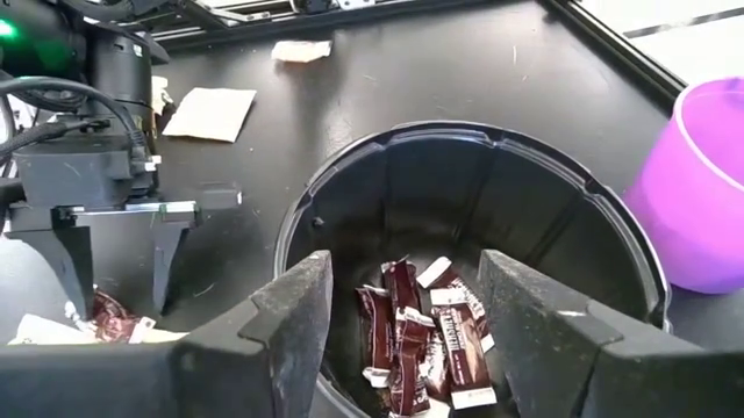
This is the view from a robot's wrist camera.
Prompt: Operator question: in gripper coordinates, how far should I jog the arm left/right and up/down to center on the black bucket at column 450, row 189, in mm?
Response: 45 mm to the right, 26 mm down.

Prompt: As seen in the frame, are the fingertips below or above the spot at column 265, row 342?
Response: Above.

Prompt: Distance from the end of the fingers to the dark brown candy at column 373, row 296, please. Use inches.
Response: 7.2 in.

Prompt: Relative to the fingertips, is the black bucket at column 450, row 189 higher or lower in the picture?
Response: Higher.

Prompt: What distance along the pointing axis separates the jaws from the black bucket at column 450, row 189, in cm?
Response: 15.5 cm.

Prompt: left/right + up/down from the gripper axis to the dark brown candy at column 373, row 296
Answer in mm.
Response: 8 mm to the left, 107 mm down.

